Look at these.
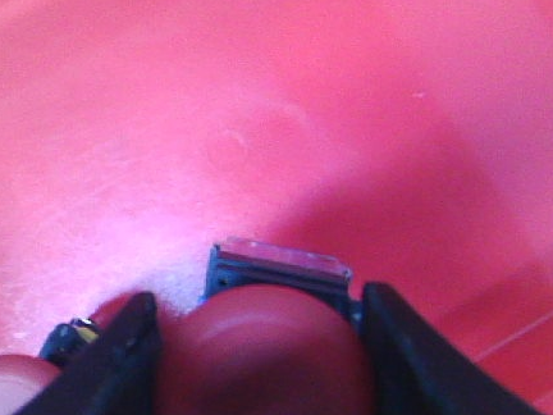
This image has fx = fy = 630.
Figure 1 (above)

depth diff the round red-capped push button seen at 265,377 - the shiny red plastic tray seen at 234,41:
-14.1cm
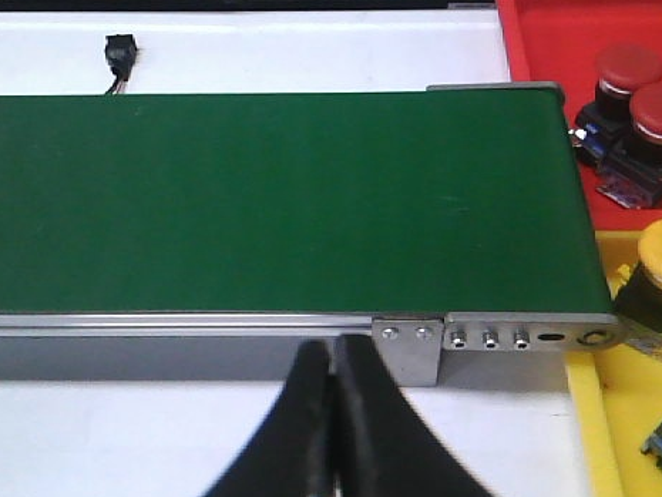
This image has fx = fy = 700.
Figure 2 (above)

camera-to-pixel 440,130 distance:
38.9cm
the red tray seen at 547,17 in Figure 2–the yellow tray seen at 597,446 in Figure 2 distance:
34.9cm
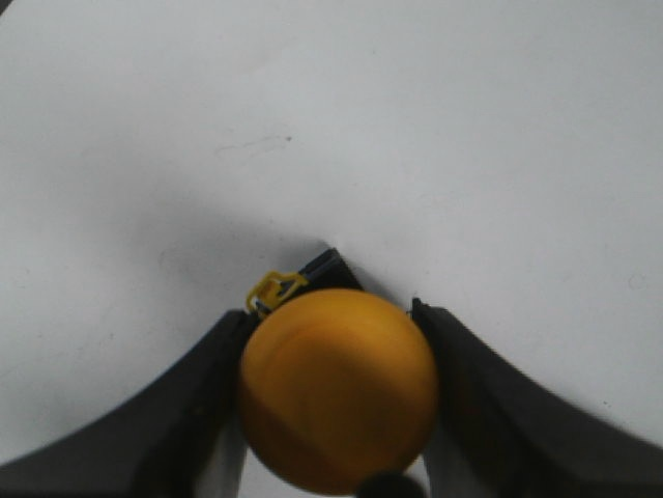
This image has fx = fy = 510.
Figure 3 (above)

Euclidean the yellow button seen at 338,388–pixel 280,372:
1.1cm
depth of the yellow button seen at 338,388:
9.5cm
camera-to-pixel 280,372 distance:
9.5cm
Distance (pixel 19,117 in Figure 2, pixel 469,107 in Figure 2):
26.3cm
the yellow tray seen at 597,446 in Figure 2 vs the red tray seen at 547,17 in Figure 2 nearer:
the yellow tray
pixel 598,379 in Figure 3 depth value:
18.7cm
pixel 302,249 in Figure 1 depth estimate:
23.2cm
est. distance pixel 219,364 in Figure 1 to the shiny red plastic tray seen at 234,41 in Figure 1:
16.6cm
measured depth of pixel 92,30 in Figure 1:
24.1cm
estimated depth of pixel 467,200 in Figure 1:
23.2cm
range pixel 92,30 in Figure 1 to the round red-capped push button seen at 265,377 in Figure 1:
18.5cm
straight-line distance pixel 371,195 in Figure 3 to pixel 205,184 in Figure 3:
5.5cm
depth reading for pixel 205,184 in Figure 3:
16.4cm
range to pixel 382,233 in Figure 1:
23.2cm
